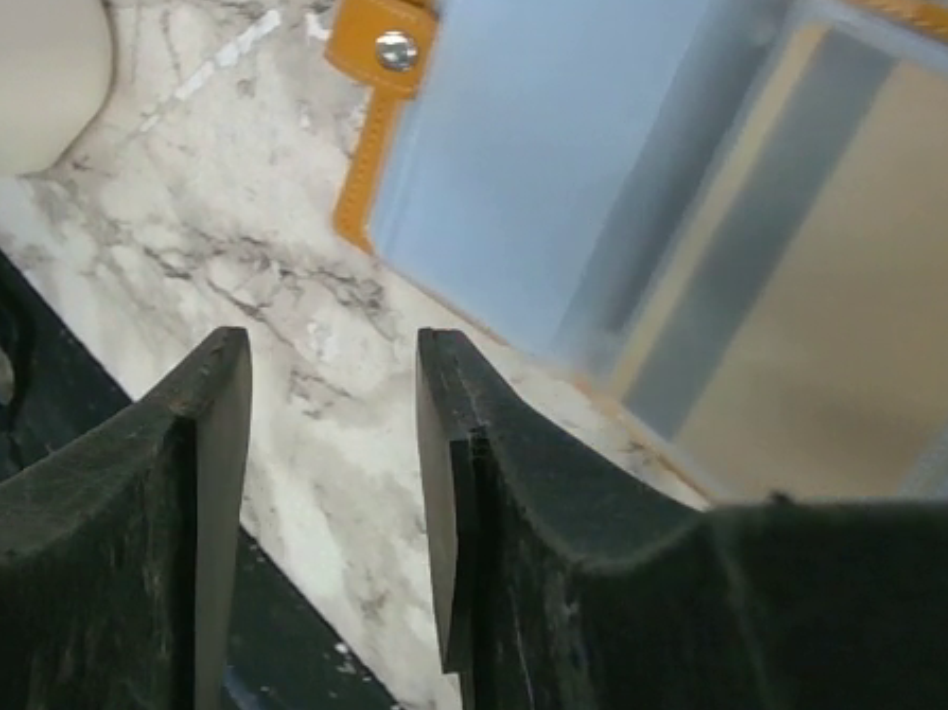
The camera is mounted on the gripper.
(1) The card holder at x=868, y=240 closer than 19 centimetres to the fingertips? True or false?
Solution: True.
